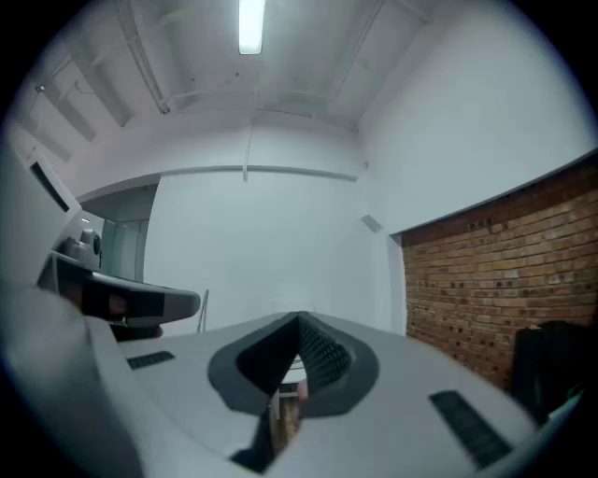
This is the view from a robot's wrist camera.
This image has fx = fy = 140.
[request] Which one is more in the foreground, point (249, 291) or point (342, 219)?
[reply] point (249, 291)
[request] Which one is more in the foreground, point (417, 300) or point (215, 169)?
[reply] point (417, 300)
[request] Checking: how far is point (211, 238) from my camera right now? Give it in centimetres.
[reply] 109.2 cm
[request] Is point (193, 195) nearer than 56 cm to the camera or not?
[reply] no
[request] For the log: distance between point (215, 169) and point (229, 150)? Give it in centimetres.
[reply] 25.0 cm
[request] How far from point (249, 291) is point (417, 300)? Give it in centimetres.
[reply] 149.5 cm
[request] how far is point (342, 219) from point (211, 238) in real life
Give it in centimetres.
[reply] 122.4 cm
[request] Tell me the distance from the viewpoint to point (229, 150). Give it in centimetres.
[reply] 122.9 cm
